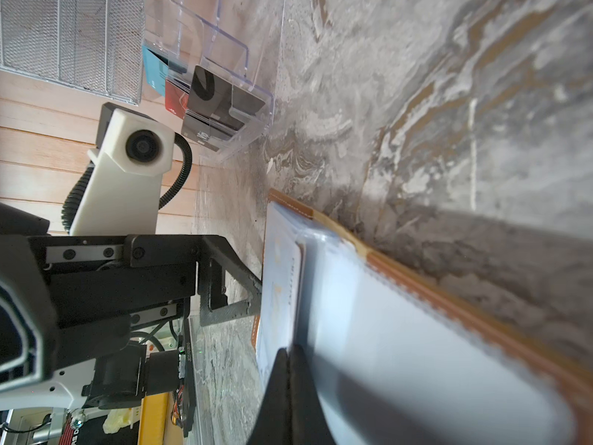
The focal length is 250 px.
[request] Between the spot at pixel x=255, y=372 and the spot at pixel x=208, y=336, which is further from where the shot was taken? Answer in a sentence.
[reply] Depth comparison of the spot at pixel x=208, y=336 and the spot at pixel x=255, y=372: the farther is the spot at pixel x=208, y=336.
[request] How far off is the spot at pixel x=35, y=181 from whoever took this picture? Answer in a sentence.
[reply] The distance between the camera and the spot at pixel x=35, y=181 comes out to 52.8 cm.
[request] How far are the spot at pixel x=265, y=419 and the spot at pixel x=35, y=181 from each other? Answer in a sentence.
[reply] Between the spot at pixel x=265, y=419 and the spot at pixel x=35, y=181, the distance is 75.0 cm.
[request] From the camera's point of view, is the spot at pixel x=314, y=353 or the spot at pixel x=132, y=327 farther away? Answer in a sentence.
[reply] Between the spot at pixel x=132, y=327 and the spot at pixel x=314, y=353, the greater distance from the camera belongs to the spot at pixel x=132, y=327.
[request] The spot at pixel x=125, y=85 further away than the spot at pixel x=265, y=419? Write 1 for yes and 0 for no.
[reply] 1
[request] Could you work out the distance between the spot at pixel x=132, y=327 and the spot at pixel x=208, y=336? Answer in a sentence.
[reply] The spot at pixel x=208, y=336 lies at a distance from the spot at pixel x=132, y=327 of about 17.0 cm.
